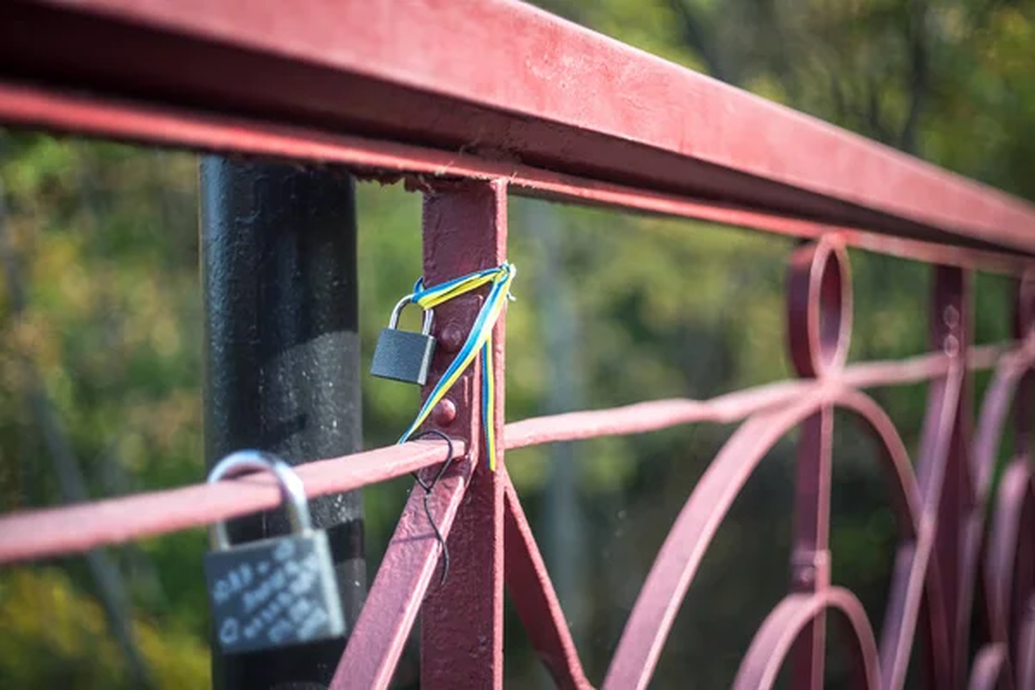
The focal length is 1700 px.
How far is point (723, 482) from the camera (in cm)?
126.6
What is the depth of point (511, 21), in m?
0.886
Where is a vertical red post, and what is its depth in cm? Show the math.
Position in the image: (956, 459)
Opposite edges: (953, 269), (953, 683)
Apparent span = 683 − 269 = 414 px
Actual span ≈ 45.2 cm
Depth = focal length × actual span / apparent span = 1700 × 45.2 / 414 = 185.6 cm
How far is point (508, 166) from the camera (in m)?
0.982
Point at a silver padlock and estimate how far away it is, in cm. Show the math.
Position in the image: (271, 573)
Opposite edges: (256, 451), (280, 646)
Apparent span = √((280 − 256)² + (646 − 451)²) = 196 px
Actual span ≈ 9.2 cm
Depth = focal length × actual span / apparent span = 1700 × 9.2 / 196 = 79.8 cm
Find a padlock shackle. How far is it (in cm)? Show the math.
Position in the image: (283, 480)
Opposite edges: (207, 480), (306, 499)
Apparent span = √((306 − 207)² + (499 − 480)²) = 101 px
Actual span ≈ 4.9 cm
Depth = focal length × actual span / apparent span = 1700 × 4.9 / 101 = 82.5 cm
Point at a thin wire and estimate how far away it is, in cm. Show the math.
Position in the image: (428, 495)
Opposite edges: (433, 430), (440, 585)
Apparent span = √((440 − 433)² + (585 − 430)²) = 155 px
Actual span ≈ 8.8 cm
Depth = focal length × actual span / apparent span = 1700 × 8.8 / 155 = 96.5 cm
